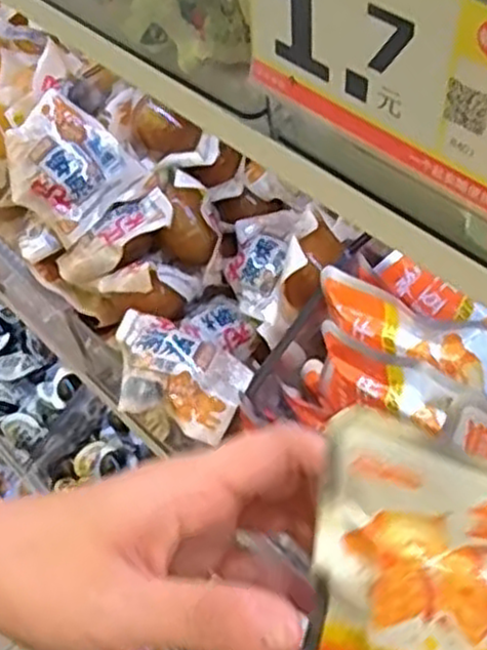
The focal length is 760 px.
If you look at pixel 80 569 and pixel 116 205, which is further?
pixel 116 205

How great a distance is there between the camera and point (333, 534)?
21.7 centimetres

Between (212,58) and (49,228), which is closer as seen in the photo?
(212,58)

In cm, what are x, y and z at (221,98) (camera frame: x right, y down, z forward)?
(-0.8, -8.2, 27.0)

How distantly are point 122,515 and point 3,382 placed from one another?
53.4 cm

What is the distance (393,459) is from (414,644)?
48 mm

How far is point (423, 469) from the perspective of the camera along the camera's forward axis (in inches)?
7.85

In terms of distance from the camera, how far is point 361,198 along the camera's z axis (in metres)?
0.246

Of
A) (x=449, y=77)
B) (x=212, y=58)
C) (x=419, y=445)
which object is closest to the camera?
(x=449, y=77)

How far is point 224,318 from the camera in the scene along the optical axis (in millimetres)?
417

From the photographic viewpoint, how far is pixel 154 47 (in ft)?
0.928

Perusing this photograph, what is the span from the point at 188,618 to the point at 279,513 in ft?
0.201

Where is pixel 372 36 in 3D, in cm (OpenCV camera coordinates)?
(3.2, -7.2, 18.4)

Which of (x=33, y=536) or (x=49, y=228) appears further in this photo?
(x=49, y=228)

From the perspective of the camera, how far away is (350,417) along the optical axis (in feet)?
0.681

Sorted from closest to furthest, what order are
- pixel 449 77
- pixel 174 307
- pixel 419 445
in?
pixel 449 77, pixel 419 445, pixel 174 307

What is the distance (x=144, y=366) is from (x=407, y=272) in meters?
0.135

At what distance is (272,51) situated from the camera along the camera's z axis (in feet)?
0.714

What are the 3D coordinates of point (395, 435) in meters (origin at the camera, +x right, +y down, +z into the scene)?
(0.040, 0.028, 0.201)

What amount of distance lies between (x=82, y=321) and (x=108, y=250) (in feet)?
0.177

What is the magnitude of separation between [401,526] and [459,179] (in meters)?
0.093

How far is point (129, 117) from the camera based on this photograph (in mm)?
443

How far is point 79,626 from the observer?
0.223m
